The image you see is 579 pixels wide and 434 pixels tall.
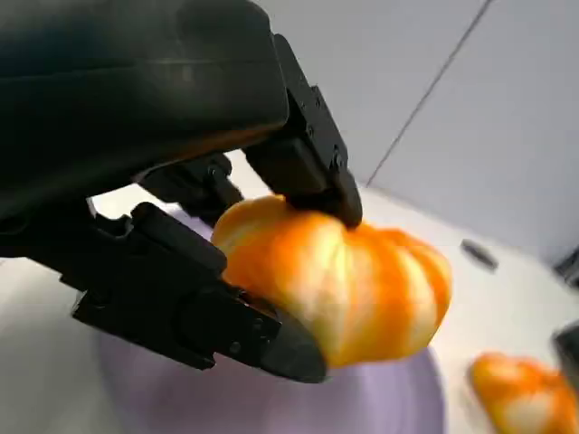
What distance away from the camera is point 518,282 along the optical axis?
0.410 metres

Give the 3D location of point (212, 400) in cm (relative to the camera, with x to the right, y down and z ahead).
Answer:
(-3.7, 8.2, 15.8)

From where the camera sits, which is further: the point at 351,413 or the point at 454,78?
the point at 454,78

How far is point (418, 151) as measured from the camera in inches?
16.20

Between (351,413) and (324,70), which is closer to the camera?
(351,413)

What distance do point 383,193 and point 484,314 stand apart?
0.187m

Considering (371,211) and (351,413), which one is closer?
(351,413)

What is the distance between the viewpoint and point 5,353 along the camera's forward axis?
14.4 centimetres

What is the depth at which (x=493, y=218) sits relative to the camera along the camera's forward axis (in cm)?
45.7

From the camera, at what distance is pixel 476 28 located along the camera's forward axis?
0.333 metres

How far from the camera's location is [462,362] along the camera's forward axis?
9.82 inches

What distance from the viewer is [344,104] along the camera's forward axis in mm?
387

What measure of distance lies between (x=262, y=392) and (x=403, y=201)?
1.114ft

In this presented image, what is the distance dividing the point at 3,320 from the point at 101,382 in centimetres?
5.3

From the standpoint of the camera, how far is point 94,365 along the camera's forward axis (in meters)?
0.152

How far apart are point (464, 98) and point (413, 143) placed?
0.068 m

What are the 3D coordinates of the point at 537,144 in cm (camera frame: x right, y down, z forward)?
(27.3, -8.4, 39.5)

